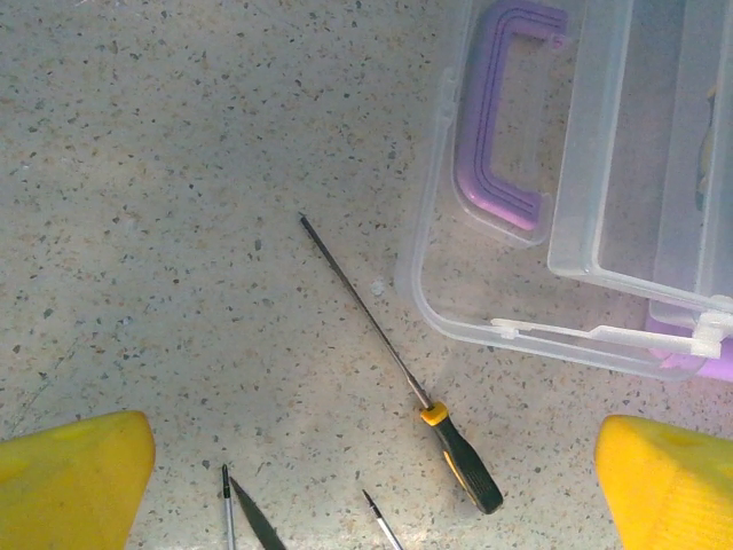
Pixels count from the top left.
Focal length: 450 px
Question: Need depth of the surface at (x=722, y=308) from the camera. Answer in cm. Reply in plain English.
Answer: It's roughly 12.5 centimeters from the lens.

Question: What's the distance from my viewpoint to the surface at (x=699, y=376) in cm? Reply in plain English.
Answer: I'd say 28.2 centimeters.

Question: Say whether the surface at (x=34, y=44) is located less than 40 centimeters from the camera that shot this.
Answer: Yes.

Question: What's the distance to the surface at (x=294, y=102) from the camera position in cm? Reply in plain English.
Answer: Estimated at 22.7 centimeters.

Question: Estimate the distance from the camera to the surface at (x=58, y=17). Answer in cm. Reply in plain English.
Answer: Estimated at 20.1 centimeters.

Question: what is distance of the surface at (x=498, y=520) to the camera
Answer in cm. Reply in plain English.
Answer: 24.0 centimeters.

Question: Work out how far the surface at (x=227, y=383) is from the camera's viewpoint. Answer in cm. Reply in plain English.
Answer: Looks like 21.0 centimeters.

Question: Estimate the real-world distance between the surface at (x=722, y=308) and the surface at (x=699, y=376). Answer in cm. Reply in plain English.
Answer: Approximately 20.0 centimeters.

